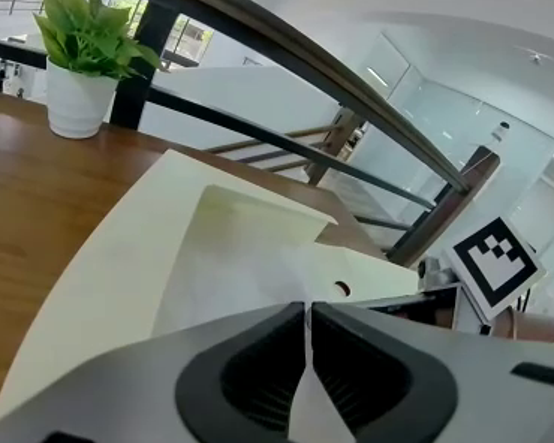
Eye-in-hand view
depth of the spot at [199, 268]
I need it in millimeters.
232 mm
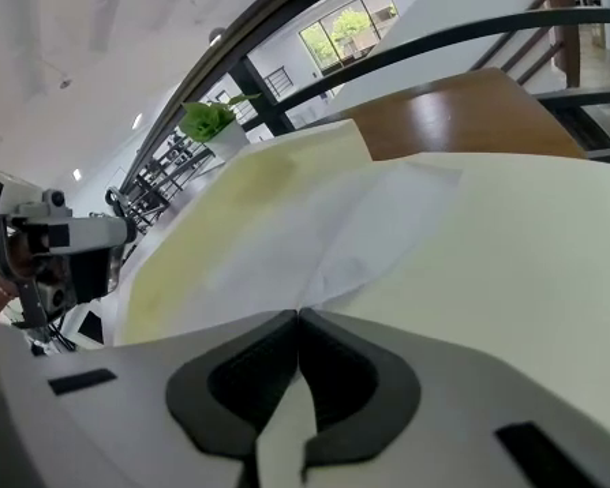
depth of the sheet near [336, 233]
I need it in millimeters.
176 mm
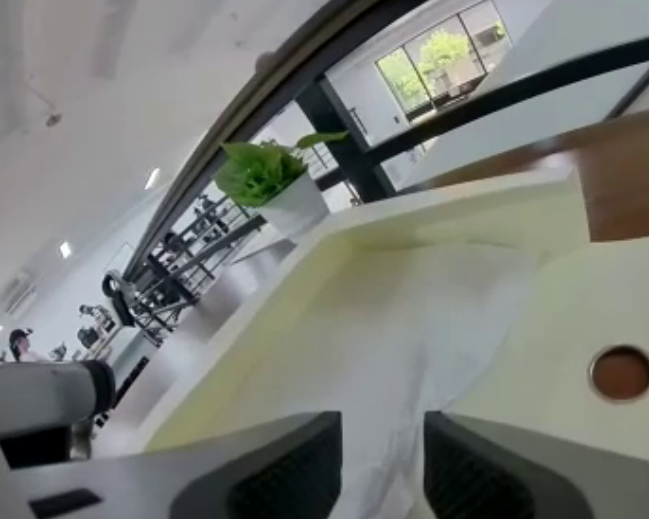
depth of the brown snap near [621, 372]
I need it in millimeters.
74 mm
